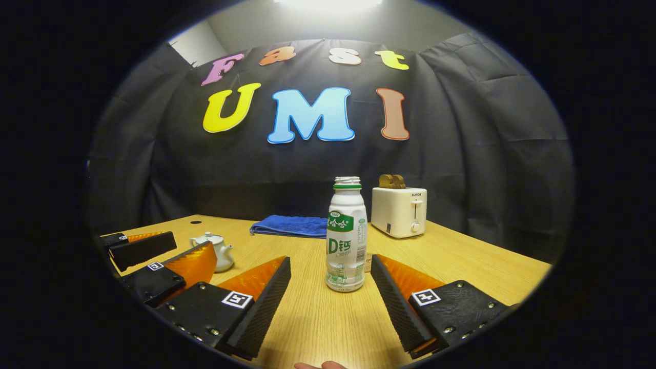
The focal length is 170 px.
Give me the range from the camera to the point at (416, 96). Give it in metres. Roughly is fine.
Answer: 0.62 metres.
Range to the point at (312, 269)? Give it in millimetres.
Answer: 290 millimetres.
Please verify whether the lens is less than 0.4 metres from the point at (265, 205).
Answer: Nope.
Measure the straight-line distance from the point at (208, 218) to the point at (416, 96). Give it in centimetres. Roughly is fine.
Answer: 125 centimetres.
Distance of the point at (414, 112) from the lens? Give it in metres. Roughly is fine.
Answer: 0.63 metres.
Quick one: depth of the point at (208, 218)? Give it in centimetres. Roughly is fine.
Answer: 61 centimetres.
